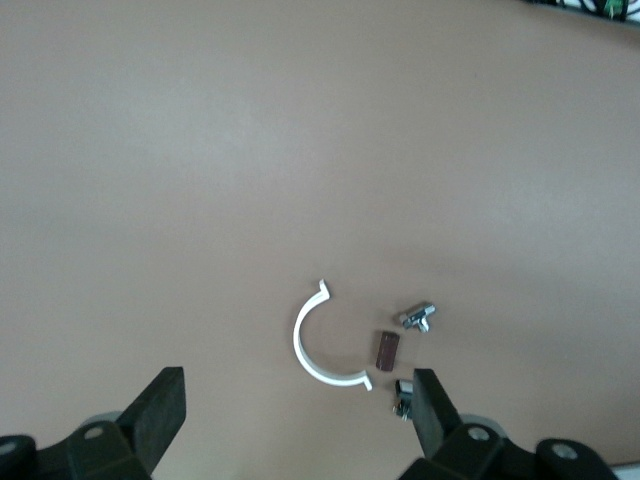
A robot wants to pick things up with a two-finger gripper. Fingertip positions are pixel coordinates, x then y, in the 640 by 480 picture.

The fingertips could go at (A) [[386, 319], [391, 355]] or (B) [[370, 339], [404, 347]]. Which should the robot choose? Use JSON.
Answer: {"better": "B", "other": "finger_hits_object"}

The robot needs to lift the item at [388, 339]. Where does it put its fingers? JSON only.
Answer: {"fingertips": [[372, 346], [399, 351]]}

